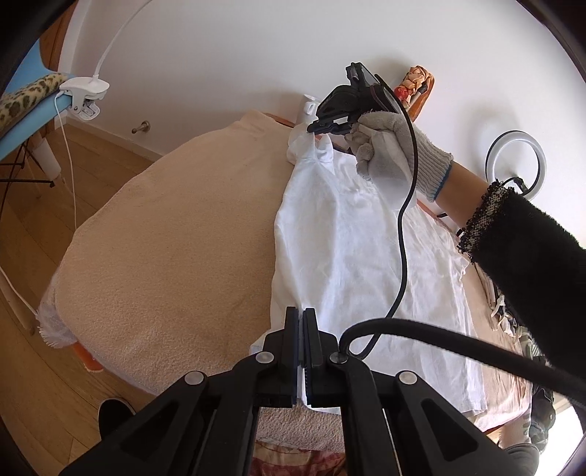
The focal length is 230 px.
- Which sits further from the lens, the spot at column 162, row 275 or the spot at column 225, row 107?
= spot at column 225, row 107
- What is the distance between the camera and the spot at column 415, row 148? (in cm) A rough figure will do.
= 21
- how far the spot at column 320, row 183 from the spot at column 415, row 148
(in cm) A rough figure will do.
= 15
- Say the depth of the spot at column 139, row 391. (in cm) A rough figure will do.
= 10
